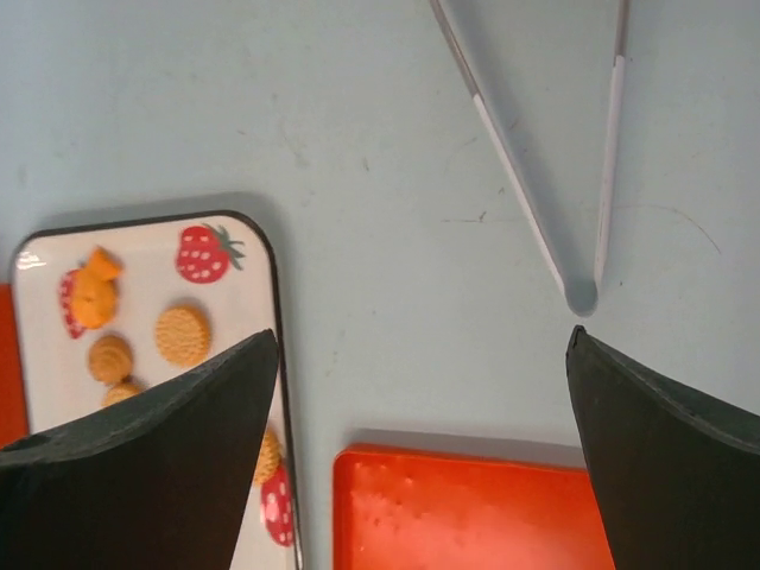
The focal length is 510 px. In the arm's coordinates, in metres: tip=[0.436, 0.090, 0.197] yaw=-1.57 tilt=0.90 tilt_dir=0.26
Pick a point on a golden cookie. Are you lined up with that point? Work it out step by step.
Golden cookie: pixel (182, 325)
Where the gripper would land, going straight down: (512, 301)
Offset right in the image ≈ -0.249 m
Offset up in the image ≈ -0.023 m
Image right, in the arm's axes = (cos(yaw), sin(yaw)) = (cos(-1.57), sin(-1.57)) = (0.001, -1.000)
Image up, in the arm's axes = (-sin(yaw), cos(yaw)) = (1.000, 0.001)
Move = offset right · image right + offset up · image up = -0.249 · (0.001, -1.000) + (-0.023) · (1.000, 0.001) = (-0.023, 0.249) m
New position = tip + move = (0.436, 0.090) + (-0.023, 0.249) = (0.413, 0.339) m
Distance to move = √((-0.023)² + 0.249²) = 0.250 m
Lined up (within 0.02 m)? 0.250 ≥ 0.02, so no
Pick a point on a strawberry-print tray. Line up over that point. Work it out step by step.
Strawberry-print tray: pixel (196, 260)
Where the gripper would land, going straight down: (512, 301)
Offset right in the image ≈ -0.240 m
Offset up in the image ≈ 0.027 m
Image right, in the arm's axes = (cos(yaw), sin(yaw)) = (cos(-1.57), sin(-1.57)) = (0.001, -1.000)
Image up, in the arm's axes = (-sin(yaw), cos(yaw)) = (1.000, 0.001)
Move = offset right · image right + offset up · image up = -0.240 · (0.001, -1.000) + 0.027 · (1.000, 0.001) = (0.027, 0.240) m
New position = tip + move = (0.436, 0.090) + (0.027, 0.240) = (0.463, 0.330) m
Distance to move = √(0.027² + 0.240²) = 0.242 m
Lined up before moving (within 0.02 m)? 0.242 ≥ 0.02, so no
